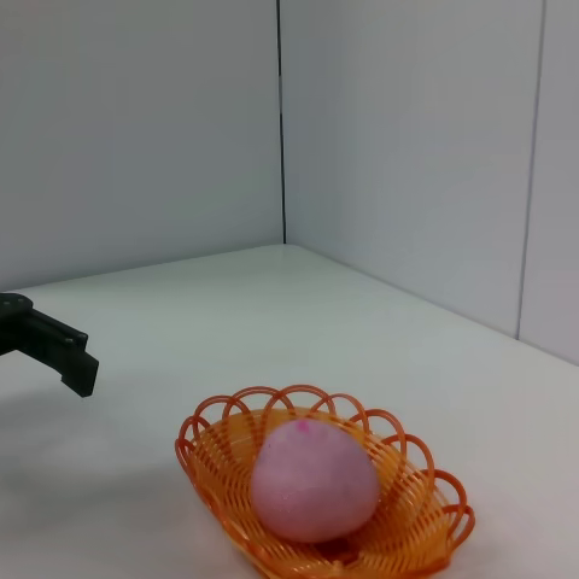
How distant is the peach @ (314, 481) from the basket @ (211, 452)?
8.7 centimetres
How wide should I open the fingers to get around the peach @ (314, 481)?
6.6 centimetres
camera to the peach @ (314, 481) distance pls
36.6 centimetres
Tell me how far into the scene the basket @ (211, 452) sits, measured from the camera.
43.7 centimetres
